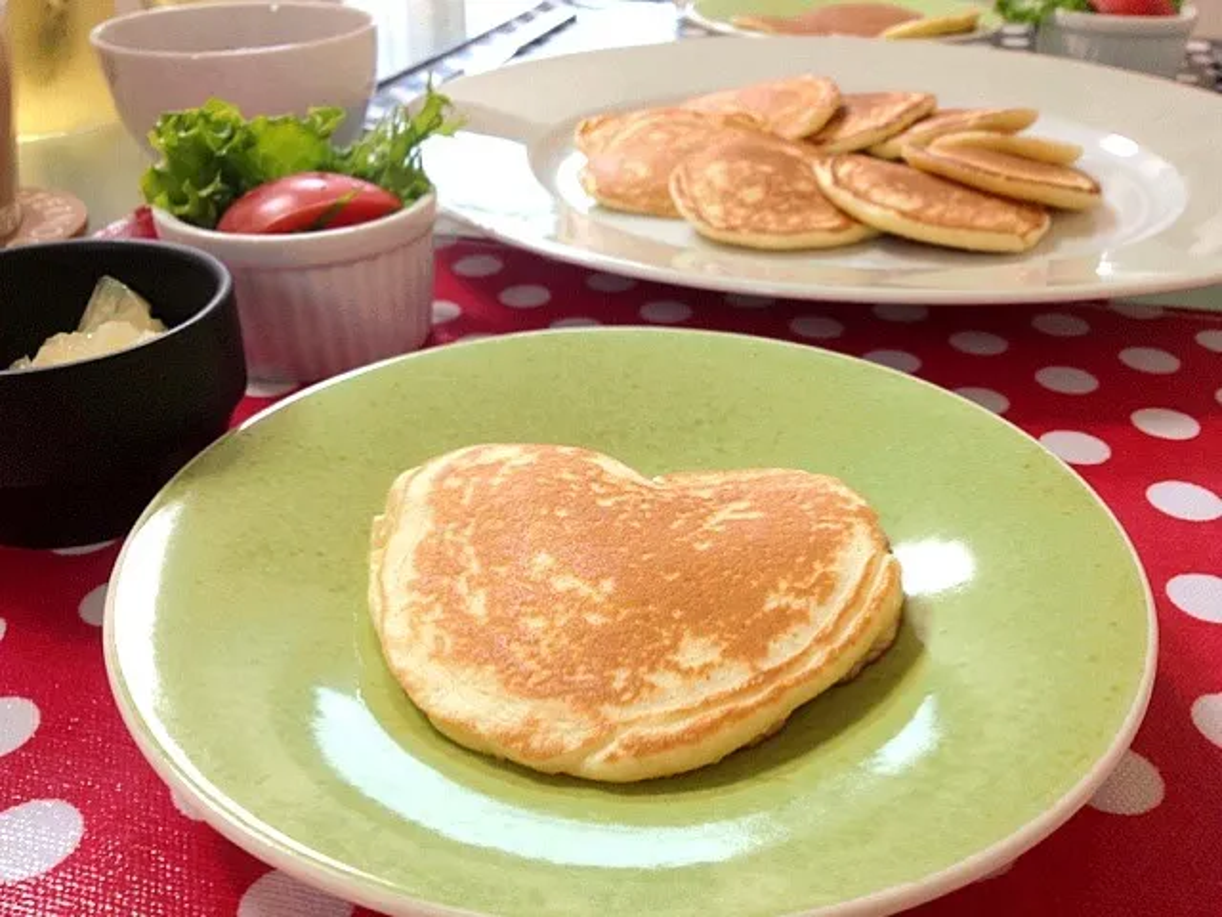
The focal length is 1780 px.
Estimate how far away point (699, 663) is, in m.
0.42
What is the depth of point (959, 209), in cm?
61.9
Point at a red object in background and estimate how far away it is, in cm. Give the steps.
Location: (308, 205)
Edges: (222, 216), (396, 197)
Size in the image = sqrt((396 - 222)**2 + (216 - 197)**2) = 175 px
Actual size ~ 5.6 cm
Depth = focal length * actual size / size in the image = 1780 * 5.6 / 175 = 57.0 cm
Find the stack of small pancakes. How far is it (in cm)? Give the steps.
Location: (835, 167)
Edges: (579, 148), (1098, 186)
Size in the image = sqrt((1098 - 579)**2 + (186 - 148)**2) = 520 px
Actual size ~ 19.1 cm
Depth = focal length * actual size / size in the image = 1780 * 19.1 / 520 = 65.4 cm
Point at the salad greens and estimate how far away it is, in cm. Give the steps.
Location: (283, 151)
Edges: (142, 178), (459, 125)
Size in the image = sqrt((459 - 142)**2 + (178 - 125)**2) = 321 px
Actual size ~ 10.7 cm
Depth = focal length * actual size / size in the image = 1780 * 10.7 / 321 = 59.3 cm
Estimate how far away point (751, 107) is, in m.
0.74
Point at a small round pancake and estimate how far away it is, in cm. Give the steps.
Location: (928, 207)
Edges: (816, 174), (1043, 235)
Size in the image = sqrt((1043 - 816)**2 + (235 - 174)**2) = 235 px
Actual size ~ 8.2 cm
Depth = focal length * actual size / size in the image = 1780 * 8.2 / 235 = 62.1 cm
